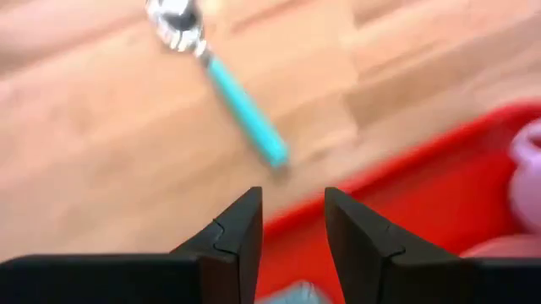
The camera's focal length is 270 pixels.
> To carry the teal handle at pixel (262, 132) over to the teal-handled utensil at pixel (175, 16), should the arm head toward the left side of the frame?
yes
> Which direction, left or right in the image, do you nudge the teal-handled utensil at pixel (175, 16) to move it nearer the teal handle at pixel (262, 132)?
right
